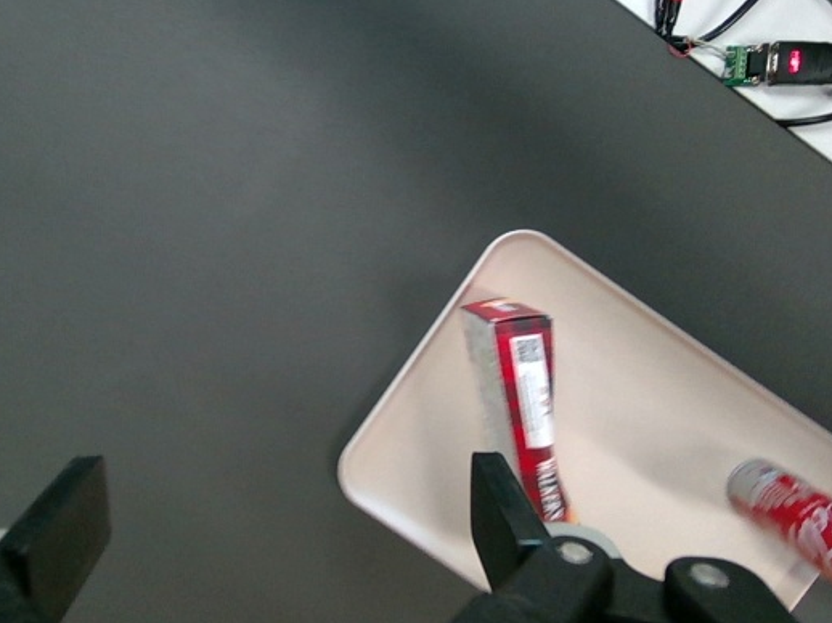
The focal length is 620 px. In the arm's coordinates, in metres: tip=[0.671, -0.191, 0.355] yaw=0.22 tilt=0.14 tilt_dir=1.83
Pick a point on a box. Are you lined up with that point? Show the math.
Box: at (519, 403)
Going straight down, the gripper lands at: (316, 311)
Error right in the image ~ 0.132 m
Error up in the image ~ -0.049 m
Image right, in the arm's axes = (cos(yaw), sin(yaw)) = (cos(0.22), sin(0.22)) = (0.976, 0.218)
Image up, in the arm's axes = (-sin(yaw), cos(yaw)) = (-0.218, 0.976)
Move = error right * image right + error up * image up = 0.132 * (0.976, 0.218) + (-0.049) * (-0.218, 0.976) = (0.140, -0.019) m
New position = tip + move = (0.671, -0.191) + (0.140, -0.019) = (0.811, -0.210) m
Length of the move = sqrt(0.140**2 + (-0.019)**2) = 0.141 m
Lined up (within 0.02 m)? 0.141 >= 0.02, so no
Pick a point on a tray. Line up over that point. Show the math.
Tray: at (648, 395)
Going straight down, the gripper lands at: (316, 311)
Error right in the image ~ 0.271 m
Error up in the image ~ -0.074 m
Image right, in the arm's axes = (cos(yaw), sin(yaw)) = (cos(0.22), sin(0.22)) = (0.976, 0.218)
Image up, in the arm's axes = (-sin(yaw), cos(yaw)) = (-0.218, 0.976)
Move = error right * image right + error up * image up = 0.271 * (0.976, 0.218) + (-0.074) * (-0.218, 0.976) = (0.281, -0.013) m
New position = tip + move = (0.671, -0.191) + (0.281, -0.013) = (0.952, -0.204) m
Length of the move = sqrt(0.281**2 + (-0.013)**2) = 0.281 m
Lined up to begin with (within 0.02 m)? 0.281 >= 0.02, so no
